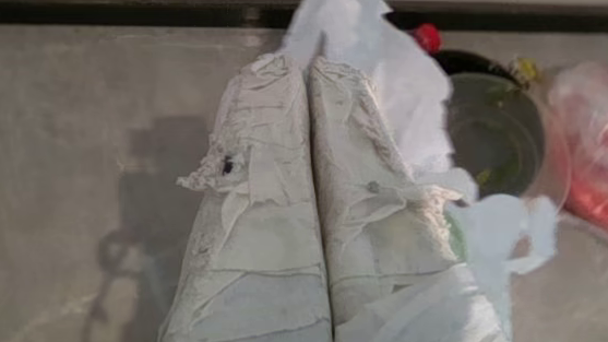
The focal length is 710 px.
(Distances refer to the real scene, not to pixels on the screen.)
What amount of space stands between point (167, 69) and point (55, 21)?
14.4 cm

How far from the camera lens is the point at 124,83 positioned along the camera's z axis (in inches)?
30.13

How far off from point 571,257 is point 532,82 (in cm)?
18.3

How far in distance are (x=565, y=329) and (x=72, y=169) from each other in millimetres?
519

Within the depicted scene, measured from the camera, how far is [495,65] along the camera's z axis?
73.6 centimetres

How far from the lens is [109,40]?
30.83 inches

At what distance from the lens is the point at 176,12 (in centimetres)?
78.5

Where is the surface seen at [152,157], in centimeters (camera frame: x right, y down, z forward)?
(-16.2, -1.4, 73.8)

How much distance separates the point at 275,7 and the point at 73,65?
0.24 m

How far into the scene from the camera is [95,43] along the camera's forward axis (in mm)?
779

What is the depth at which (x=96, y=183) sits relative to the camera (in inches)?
28.35

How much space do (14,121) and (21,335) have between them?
8.88 inches

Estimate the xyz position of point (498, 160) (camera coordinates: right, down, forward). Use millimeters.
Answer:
(184, -12, 699)

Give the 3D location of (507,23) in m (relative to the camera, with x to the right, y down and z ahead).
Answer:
(0.234, -0.173, 0.836)

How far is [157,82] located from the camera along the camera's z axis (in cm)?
77.0

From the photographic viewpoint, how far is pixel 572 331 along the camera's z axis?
726 millimetres

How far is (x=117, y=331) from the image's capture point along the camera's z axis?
67.0 centimetres
